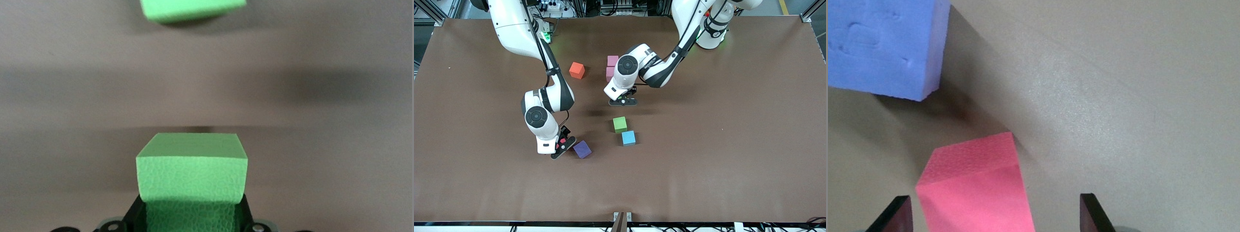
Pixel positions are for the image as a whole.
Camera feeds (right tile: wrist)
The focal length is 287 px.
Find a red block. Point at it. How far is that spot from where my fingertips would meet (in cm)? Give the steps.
Where the fingertips would meet: pixel (997, 198), depth ≈ 16.4 cm
Red block: pixel (978, 212), depth ≈ 15.0 cm
Forward = object depth - fingertip depth = 15.0 - 16.4 = -1.4 cm
Right of the fingertips ≈ -0.9 cm
Down from the fingertips ≈ 0.3 cm
Distance = √(forward² + right² + down²) = √((-1.4)² + (-0.9)² + 0.3²) = 1.7 cm
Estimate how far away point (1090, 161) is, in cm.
22.7
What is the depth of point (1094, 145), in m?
0.225
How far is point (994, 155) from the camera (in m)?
0.170
